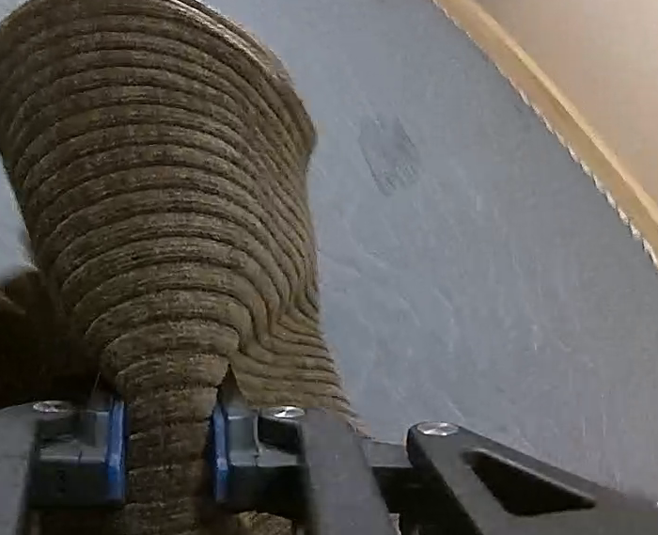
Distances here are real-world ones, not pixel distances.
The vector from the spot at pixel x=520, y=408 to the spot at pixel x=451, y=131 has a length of 43 cm.
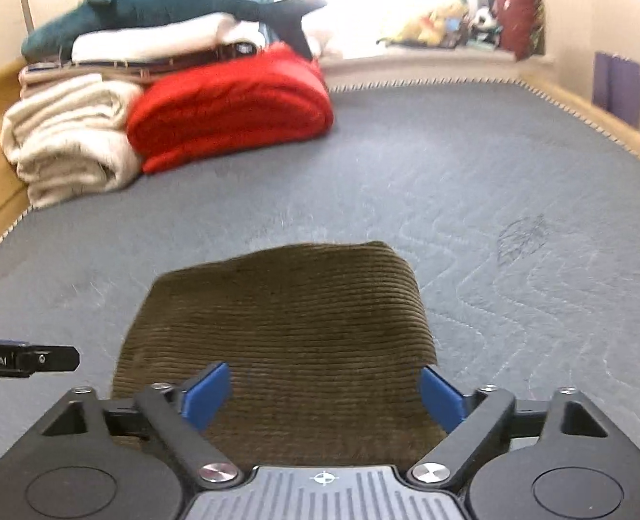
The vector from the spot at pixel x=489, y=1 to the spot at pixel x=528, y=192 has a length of 146 cm.
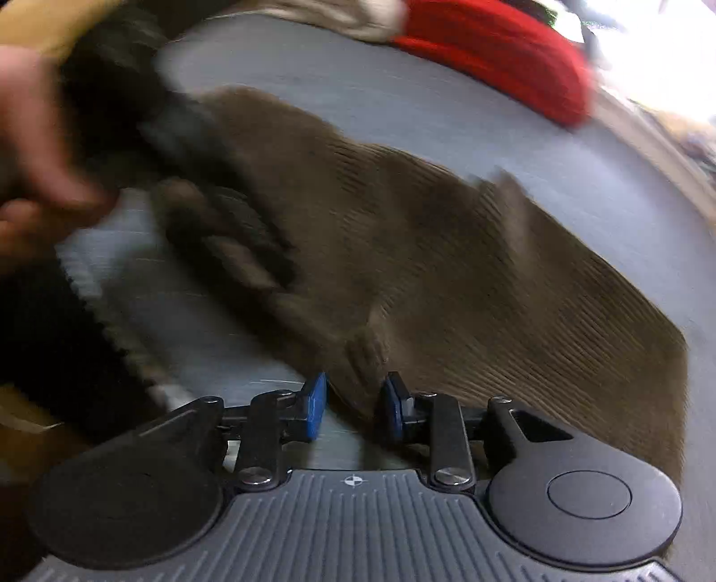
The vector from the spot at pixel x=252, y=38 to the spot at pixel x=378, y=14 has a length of 40 cm.
